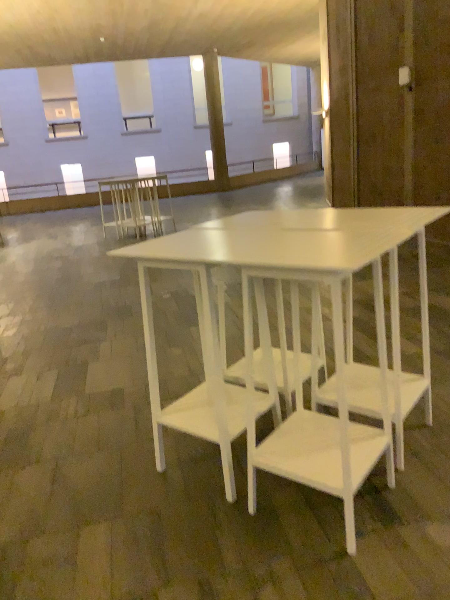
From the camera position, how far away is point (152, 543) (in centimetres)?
210

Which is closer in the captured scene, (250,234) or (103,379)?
(250,234)

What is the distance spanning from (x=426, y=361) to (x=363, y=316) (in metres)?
1.61

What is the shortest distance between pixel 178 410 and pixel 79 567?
2.70 ft

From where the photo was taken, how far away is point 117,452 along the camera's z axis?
9.17 feet

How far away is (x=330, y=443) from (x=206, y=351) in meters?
0.77

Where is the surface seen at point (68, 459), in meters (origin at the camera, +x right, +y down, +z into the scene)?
(-0.87, 0.93, 2.78)

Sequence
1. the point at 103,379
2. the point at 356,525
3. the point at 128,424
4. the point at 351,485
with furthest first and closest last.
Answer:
the point at 103,379 → the point at 128,424 → the point at 356,525 → the point at 351,485

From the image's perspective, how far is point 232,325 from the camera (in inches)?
174

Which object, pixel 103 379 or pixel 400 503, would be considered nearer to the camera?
pixel 400 503

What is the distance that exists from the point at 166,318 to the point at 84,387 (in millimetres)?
1367

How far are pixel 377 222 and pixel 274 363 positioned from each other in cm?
90

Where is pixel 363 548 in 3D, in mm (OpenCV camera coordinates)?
(550, 1007, 1966)

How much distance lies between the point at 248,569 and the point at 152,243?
56.3 inches

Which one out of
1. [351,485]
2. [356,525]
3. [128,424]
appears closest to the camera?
[351,485]

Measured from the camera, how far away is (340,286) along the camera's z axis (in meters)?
1.72

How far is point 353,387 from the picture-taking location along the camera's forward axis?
2656mm

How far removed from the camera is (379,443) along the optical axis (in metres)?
2.19

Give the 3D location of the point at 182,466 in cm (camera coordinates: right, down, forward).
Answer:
(-22, 91, 261)

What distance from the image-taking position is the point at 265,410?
2660mm

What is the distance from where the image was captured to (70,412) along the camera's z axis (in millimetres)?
3293

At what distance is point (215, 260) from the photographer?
198cm
